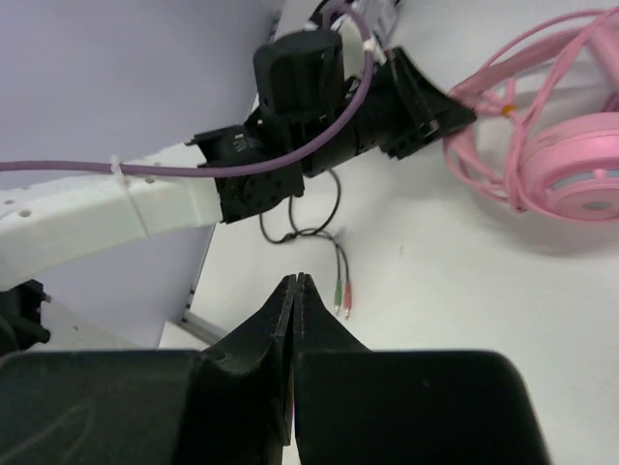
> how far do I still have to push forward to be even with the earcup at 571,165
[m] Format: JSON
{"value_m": 0.130}
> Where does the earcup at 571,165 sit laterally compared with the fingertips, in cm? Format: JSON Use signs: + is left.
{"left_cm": -19.1}
